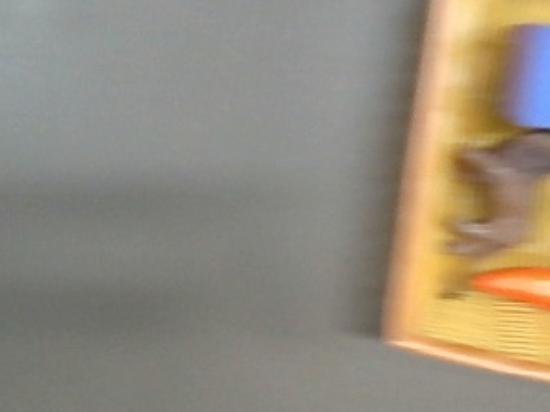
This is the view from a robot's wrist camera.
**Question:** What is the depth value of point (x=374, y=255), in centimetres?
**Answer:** 52.4

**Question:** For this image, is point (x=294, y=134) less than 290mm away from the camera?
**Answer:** no

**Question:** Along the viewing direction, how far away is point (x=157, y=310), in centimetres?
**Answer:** 54.1

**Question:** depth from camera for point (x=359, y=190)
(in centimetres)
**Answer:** 51.8

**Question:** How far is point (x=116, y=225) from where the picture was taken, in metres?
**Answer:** 0.535

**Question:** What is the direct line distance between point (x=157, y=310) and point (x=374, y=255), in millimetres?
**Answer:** 167

